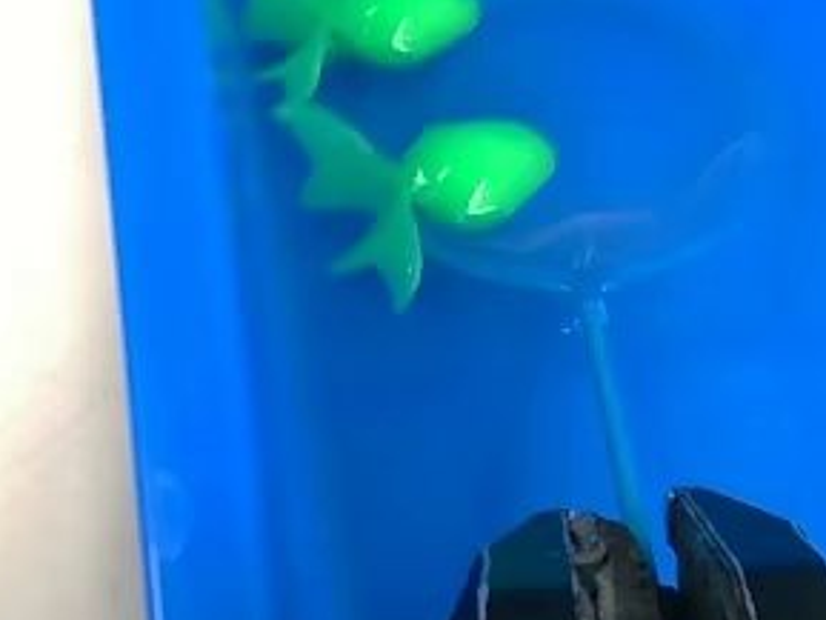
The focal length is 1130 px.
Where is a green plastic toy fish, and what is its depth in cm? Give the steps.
Location: (461, 178)
Endpoints: (398, 310), (414, 145)
Size in the image = sqrt((414 - 398)^2 + (310 - 145)^2) = 166 px
True size ≈ 2.4 cm
Depth = focal length * true size / size in the image = 1130 * 2.4 / 166 = 16.3 cm
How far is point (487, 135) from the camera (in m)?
0.164
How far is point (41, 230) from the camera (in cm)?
19.0
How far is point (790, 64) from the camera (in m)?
0.198
